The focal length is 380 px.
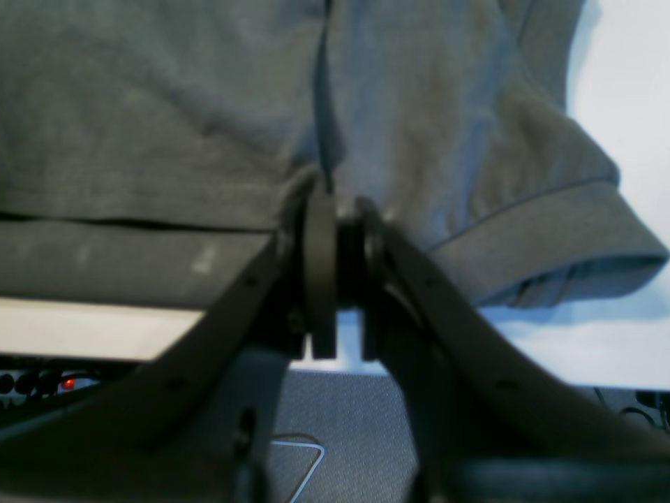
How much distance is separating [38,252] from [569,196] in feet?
0.551

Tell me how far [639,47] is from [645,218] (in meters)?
0.069

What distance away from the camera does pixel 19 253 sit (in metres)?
0.123

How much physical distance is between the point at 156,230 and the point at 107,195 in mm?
19

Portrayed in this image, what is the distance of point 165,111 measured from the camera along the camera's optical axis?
0.131m

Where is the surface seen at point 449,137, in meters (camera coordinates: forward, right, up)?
(0.126, 0.038, 0.037)

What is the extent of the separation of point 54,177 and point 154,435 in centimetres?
11.3

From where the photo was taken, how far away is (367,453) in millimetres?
774

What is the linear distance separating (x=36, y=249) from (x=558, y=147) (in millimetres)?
169

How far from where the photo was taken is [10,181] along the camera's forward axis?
12.2 cm

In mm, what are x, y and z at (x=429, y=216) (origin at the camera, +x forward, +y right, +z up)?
(120, 30, 11)

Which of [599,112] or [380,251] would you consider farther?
[599,112]

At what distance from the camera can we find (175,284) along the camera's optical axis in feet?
0.396

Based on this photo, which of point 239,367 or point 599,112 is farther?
point 599,112

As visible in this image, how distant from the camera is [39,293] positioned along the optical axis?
0.126m

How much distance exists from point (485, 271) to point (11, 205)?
0.150 m

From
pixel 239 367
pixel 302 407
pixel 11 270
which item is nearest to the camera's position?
pixel 239 367

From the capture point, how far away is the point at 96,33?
5.19 inches

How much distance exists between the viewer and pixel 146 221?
12.3 centimetres

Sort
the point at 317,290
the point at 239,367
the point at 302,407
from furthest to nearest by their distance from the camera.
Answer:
1. the point at 302,407
2. the point at 317,290
3. the point at 239,367

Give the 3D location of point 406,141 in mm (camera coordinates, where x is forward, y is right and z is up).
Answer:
(127, 24, 37)

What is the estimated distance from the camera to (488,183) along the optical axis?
0.405 feet
